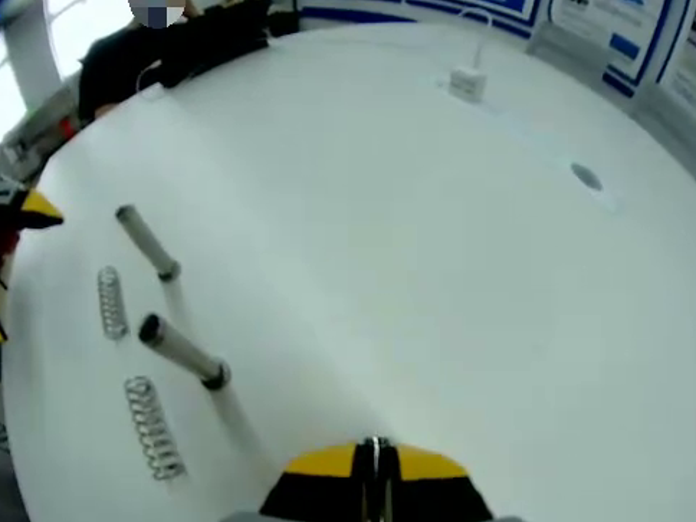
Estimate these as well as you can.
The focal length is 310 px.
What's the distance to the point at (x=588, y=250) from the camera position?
0.175 m
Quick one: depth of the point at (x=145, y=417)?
0.116 m
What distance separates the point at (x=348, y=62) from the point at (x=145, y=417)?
0.479 m
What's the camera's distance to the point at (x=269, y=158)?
0.233 m
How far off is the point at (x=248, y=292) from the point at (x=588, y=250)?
0.235 m
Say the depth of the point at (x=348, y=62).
0.391 m
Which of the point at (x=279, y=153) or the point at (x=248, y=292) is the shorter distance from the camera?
the point at (x=248, y=292)
